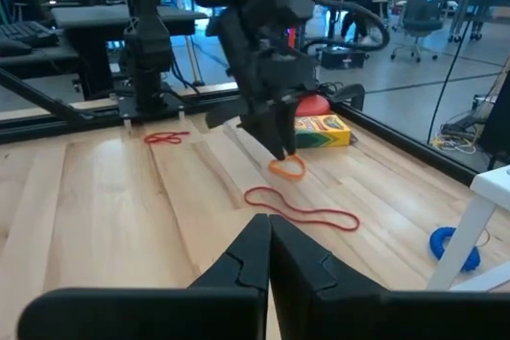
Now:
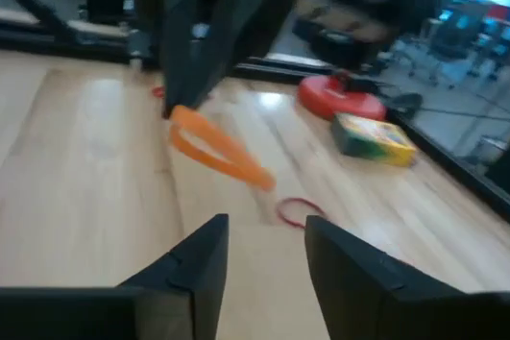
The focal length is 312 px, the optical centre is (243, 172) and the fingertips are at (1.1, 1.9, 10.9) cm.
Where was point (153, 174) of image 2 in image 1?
[153, 196]
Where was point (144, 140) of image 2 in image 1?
[143, 175]
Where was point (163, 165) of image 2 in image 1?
[159, 189]
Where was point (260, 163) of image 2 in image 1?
[229, 170]
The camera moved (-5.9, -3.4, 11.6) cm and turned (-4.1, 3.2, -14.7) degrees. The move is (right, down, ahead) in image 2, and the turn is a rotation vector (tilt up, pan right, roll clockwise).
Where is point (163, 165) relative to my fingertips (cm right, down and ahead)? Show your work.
Same point in image 1: (159, 189)
Lens distortion: small
Corrected for the turn = (159, 189) rotated by (4.1, -3.2, 14.7) degrees = (141, 142)
Parallax in y = 142 − 165 = -23 px
Pixels from centre = 142 − 172 = -30 px
Depth = (focal length × move down − pixels from centre × move ahead) / parallax = (312 × (-3.4) − (-30) × 11.6) / (-23) = (-1060.8 − (-348)) / (-23) = -712.8 / (-23) = 31.0 cm
Right of the camera = (x − centre x) × depth / focal length = (163 − 243) × 31.0 / 312 = -7.9 cm
Down from the camera = (y − centre y) × depth / focal length = (165 − 172) × 31.0 / 312 = -0.7 cm
Offset = (right, down, depth) − fingertips = (-7.9, -0.7, 31.0) − (1.1, 1.9, 10.9) = (-9.0, -2.6, 20.1) cm
Between the fingers? no
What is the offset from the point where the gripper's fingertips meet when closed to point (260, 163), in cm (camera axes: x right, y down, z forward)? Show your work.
Same point in image 1: (229, 170)
Lens distortion: small
Corrected for the turn = (229, 170) rotated by (4.1, -3.2, 14.7) degrees = (215, 142)
Parallax in x = 215 − 260 = -45 px
Pixels from centre = 215 − 243 = -28 px
Depth = (focal length × move right − pixels from centre × move ahead) / parallax = (312 × (-5.9) − (-28) × 11.6) / (-45) = (-1840.8 − (-324.8)) / (-45) = -1516 / (-45) = 33.7 cm
Right of the camera = (x − centre x) × depth / focal length = (260 − 243) × 33.7 / 312 = 1.8 cm
Down from the camera = (y − centre y) × depth / focal length = (163 − 172) × 33.7 / 312 = -1.0 cm
Offset = (right, down, depth) − fingertips = (1.8, -1.0, 33.7) − (1.1, 1.9, 10.9) = (0.7, -2.9, 22.8) cm
Between the fingers? no
